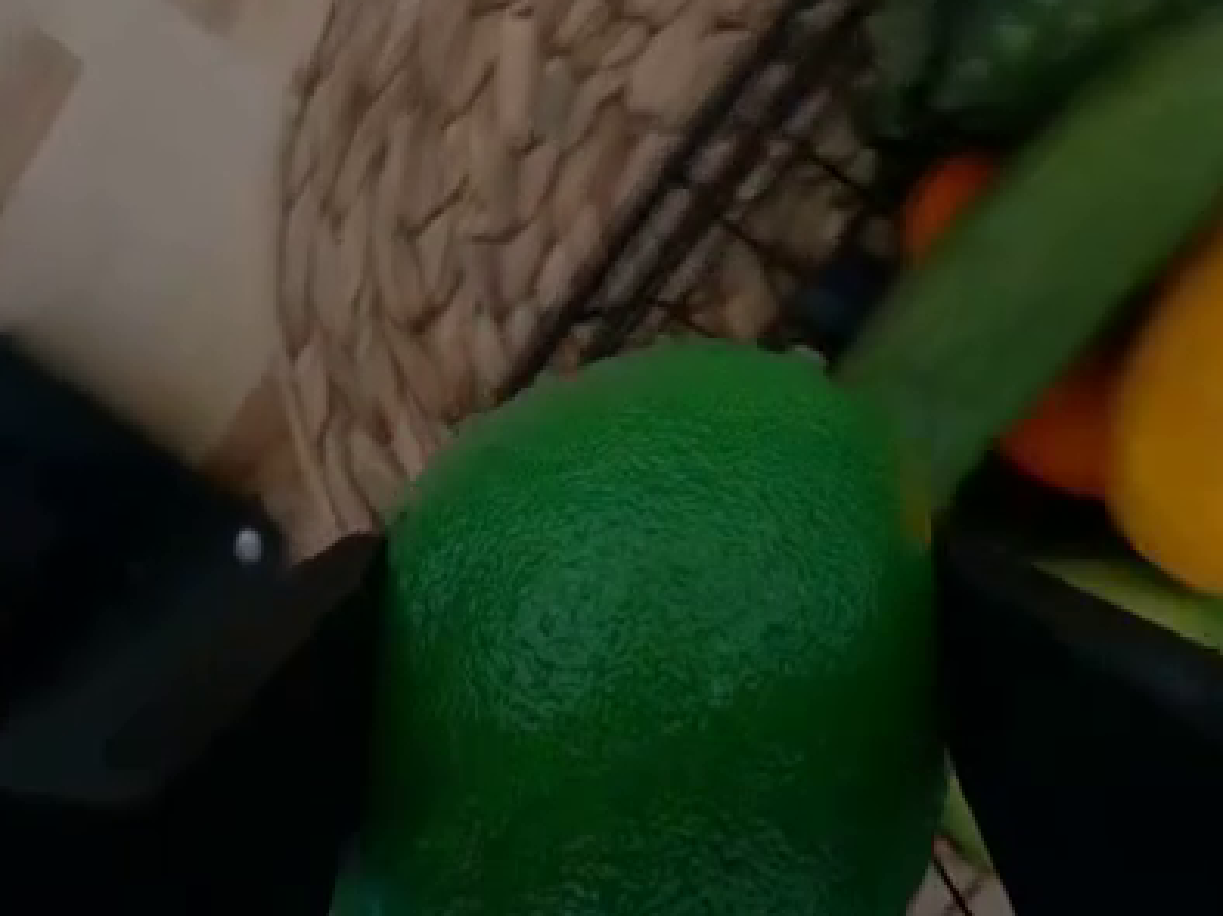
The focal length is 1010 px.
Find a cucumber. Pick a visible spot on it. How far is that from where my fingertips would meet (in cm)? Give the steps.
Where the fingertips would meet: at (658, 585), depth ≈ 11.0 cm
Cucumber: at (1134, 166), depth ≈ 16.0 cm
Forward = object depth - fingertip depth = 16.0 - 11.0 = 5.0 cm
Right of the fingertips ≈ 8.1 cm
Down from the fingertips ≈ -5.8 cm
Total distance = √(forward² + right² + down²) = √(5.0² + 8.1² + (-5.8)²) = 11.1 cm
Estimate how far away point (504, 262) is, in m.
0.294
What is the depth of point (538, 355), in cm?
30.1
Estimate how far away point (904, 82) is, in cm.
17.7
